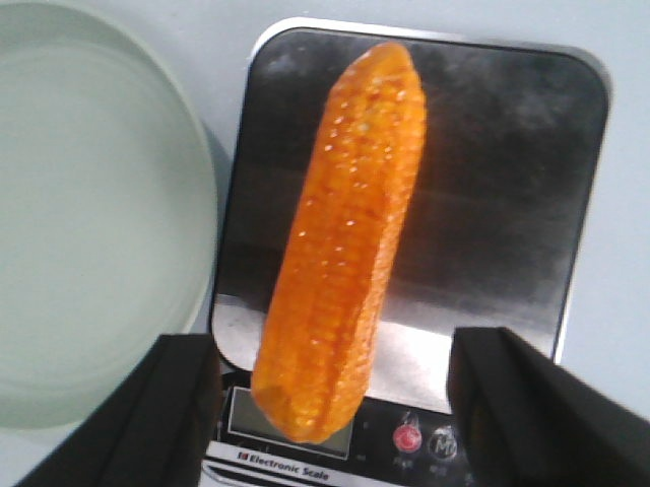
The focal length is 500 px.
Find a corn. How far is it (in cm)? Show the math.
Pixel: (310, 379)
Opposite edges: (294, 441), (396, 43)
Size in pixels = √((396 − 294)² + (441 − 43)²) = 411 px
True size ≈ 13.5 cm
Distance from the camera = focal length × true size / size in pixels = 500 × 13.5 / 411 = 16.4 cm
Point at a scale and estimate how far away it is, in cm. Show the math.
Pixel: (518, 111)
Opposite edges: (220, 247), (569, 288)
Size in pixels = √((569 − 220)² + (288 − 247)²) = 351 px
True size ≈ 13.6 cm
Distance from the camera = focal length × true size / size in pixels = 500 × 13.6 / 351 = 19.4 cm
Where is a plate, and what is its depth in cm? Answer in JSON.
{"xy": [109, 190], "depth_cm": 24.7}
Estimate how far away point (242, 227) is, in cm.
20.4
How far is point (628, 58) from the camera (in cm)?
21.6
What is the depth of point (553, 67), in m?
0.185
